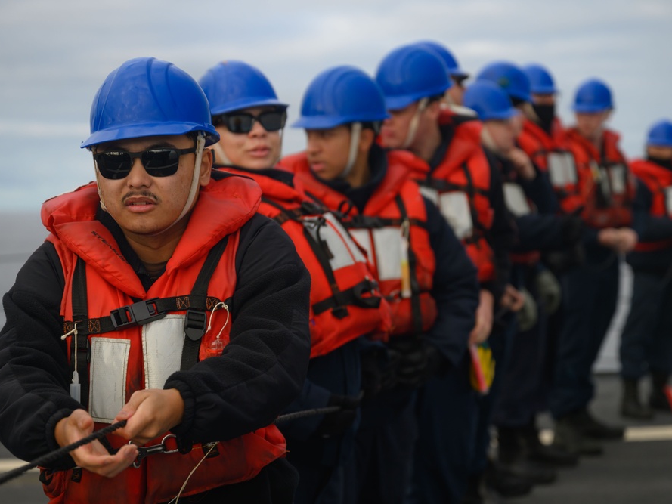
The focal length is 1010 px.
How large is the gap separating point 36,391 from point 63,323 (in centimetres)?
23

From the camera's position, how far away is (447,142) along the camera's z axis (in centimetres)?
557

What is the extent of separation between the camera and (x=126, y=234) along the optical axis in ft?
8.84

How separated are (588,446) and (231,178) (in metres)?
5.56

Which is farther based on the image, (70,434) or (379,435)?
(379,435)

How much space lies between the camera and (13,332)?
2.45 metres

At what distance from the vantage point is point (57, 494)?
2531 mm

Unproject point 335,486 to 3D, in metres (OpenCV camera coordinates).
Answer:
(0.00, 0.91, 3.91)

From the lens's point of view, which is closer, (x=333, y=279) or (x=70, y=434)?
(x=70, y=434)

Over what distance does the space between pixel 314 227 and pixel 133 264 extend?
3.58 ft

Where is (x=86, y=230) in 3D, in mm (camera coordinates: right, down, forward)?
(-639, -56, 2592)

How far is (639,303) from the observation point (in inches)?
361

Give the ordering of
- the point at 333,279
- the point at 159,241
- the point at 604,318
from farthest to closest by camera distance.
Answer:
the point at 604,318 > the point at 333,279 > the point at 159,241

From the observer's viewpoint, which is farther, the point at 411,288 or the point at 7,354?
the point at 411,288

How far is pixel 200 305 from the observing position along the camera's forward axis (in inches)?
99.0

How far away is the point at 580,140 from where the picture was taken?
846 centimetres

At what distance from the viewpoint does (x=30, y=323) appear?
8.03ft

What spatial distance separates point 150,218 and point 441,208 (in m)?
2.98

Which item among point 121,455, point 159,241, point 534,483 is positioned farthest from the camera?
point 534,483

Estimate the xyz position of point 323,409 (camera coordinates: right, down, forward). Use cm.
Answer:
(-4, 54, 347)

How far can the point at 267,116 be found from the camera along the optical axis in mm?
3956

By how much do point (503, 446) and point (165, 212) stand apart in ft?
16.3

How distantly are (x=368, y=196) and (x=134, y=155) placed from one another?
2.05 metres
